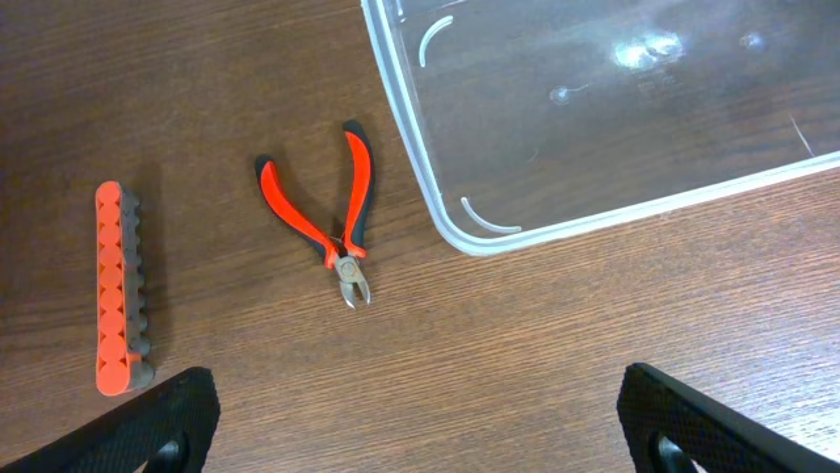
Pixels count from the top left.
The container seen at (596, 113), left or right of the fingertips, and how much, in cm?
Right: 10.6 centimetres.
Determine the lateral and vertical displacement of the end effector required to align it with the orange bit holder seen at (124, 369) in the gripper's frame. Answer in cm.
Left: 15.9 centimetres and down: 9.2 centimetres.
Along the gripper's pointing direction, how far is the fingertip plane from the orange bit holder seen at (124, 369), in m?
Approx. 0.102 metres.
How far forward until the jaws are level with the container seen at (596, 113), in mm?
Approx. 193 millimetres.
